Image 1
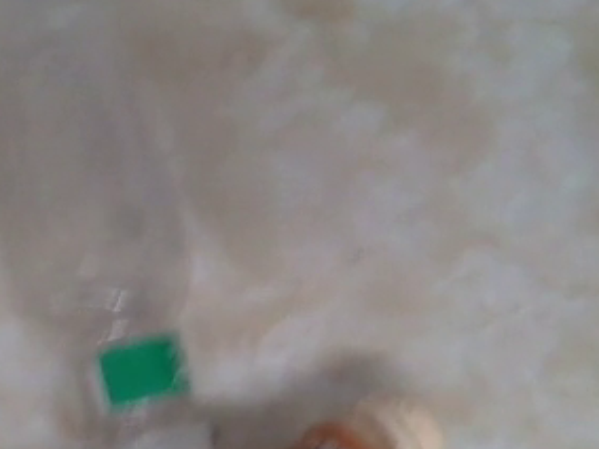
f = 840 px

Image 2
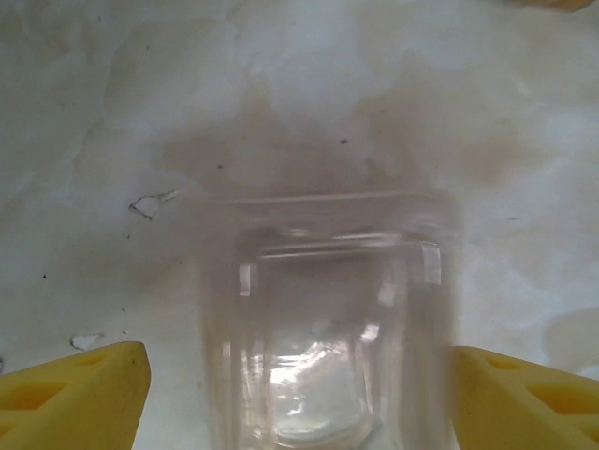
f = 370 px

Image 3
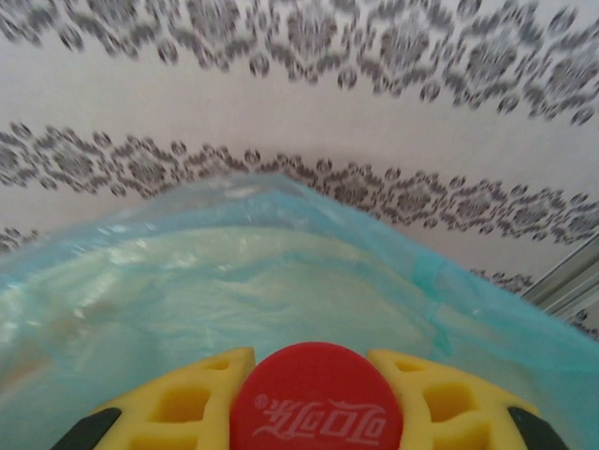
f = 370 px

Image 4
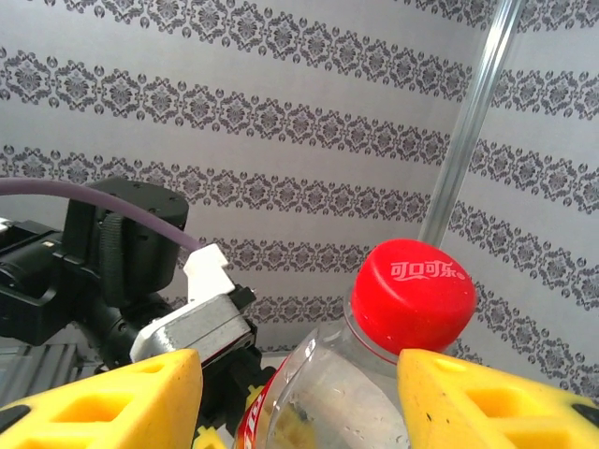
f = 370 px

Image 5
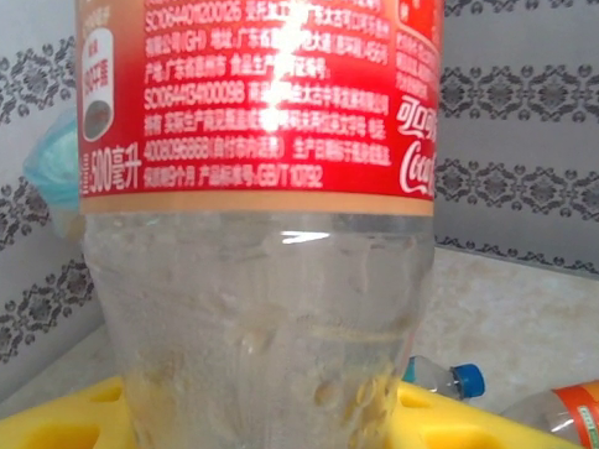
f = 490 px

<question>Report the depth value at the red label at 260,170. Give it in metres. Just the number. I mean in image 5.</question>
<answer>0.057</answer>
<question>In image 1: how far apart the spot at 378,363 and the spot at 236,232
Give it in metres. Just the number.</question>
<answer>0.072</answer>
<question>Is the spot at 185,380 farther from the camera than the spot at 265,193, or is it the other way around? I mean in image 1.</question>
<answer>spot at 265,193</answer>
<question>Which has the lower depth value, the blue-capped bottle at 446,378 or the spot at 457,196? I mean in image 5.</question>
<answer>blue-capped bottle at 446,378</answer>
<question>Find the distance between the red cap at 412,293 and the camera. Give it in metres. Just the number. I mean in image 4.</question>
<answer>0.088</answer>
